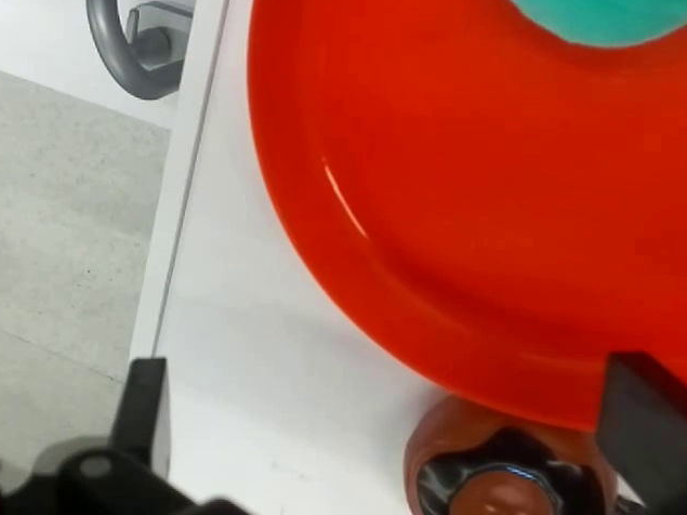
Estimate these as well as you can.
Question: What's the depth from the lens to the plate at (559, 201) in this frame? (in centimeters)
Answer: 22.3

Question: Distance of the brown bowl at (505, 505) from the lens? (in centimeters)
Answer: 23.1

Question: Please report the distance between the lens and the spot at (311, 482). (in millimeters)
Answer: 284

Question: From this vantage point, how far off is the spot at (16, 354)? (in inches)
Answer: 53.8

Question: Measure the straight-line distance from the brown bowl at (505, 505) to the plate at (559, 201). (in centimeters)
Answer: 8.7

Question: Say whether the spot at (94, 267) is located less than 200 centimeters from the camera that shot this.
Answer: yes

